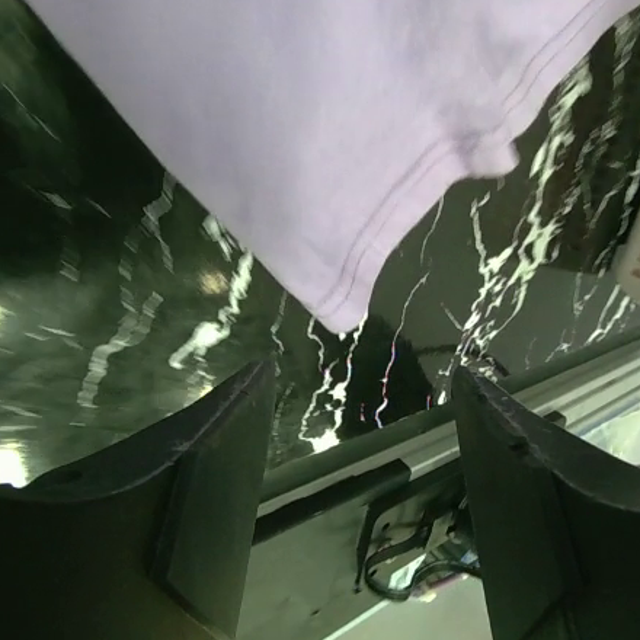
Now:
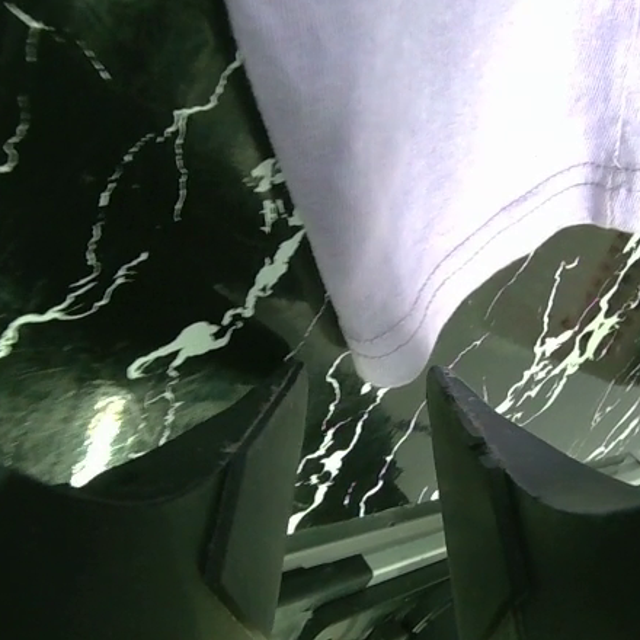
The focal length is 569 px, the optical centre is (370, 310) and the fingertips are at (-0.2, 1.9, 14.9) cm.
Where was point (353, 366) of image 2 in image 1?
[322, 325]
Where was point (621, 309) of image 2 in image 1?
[554, 217]
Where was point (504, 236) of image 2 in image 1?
[401, 205]
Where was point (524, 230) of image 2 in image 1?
[417, 197]
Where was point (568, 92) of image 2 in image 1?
[407, 100]
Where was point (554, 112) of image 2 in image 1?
[403, 114]
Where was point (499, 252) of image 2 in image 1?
[403, 219]
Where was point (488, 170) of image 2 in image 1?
[368, 168]
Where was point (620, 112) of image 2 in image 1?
[452, 99]
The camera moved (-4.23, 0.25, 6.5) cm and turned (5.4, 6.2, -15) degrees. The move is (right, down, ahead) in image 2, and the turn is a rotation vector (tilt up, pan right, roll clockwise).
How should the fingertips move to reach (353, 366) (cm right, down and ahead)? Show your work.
Same point in image 1: (322, 325)
Lens distortion: small
Corrected for the turn = (322, 325) rotated by (-5.4, -6.2, 15) degrees = (250, 358)
Parallax in x = 250 - 353 = -103 px
Pixels from centre = 250 - 370 = -120 px
Depth = (focal length * move right - pixels from centre * move ahead) / parallax = (569 * (-4.23) - (-120) * 6.5) / (-103) = (-2406.87 - (-780)) / (-103) = -1626.87 / (-103) = 15.8 cm
Right of the camera = (x - centre x) * depth / focal length = (353 - 370) * 15.8 / 569 = -0.5 cm
Down from the camera = (y - centre y) * depth / focal length = (366 - 310) * 15.8 / 569 = 1.6 cm
From the fingertips = (right, down, depth) - fingertips = (-0.5, 1.6, 15.8) - (-0.2, 1.9, 14.9) = (-0.3, -0.3, 0.9) cm
Between the fingers? maybe
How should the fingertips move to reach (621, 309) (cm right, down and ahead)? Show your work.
Same point in image 1: (554, 217)
Lens distortion: small
Corrected for the turn = (554, 217) rotated by (-5.4, -6.2, 15) degrees = (498, 314)
Parallax in x = 498 - 621 = -123 px
Pixels from centre = 498 - 370 = 128 px
Depth = (focal length * move right - pixels from centre * move ahead) / parallax = (569 * (-4.23) - 128 * 6.5) / (-123) = (-2406.87 - 832) / (-123) = -3238.87 / (-123) = 26.3 cm
Right of the camera = (x - centre x) * depth / focal length = (621 - 370) * 26.3 / 569 = 11.6 cm
Down from the camera = (y - centre y) * depth / focal length = (309 - 310) * 26.3 / 569 = 0.0 cm
From the fingertips = (right, down, depth) - fingertips = (11.6, 0.0, 26.3) - (-0.2, 1.9, 14.9) = (11.8, -1.9, 11.4) cm
Between the fingers? no
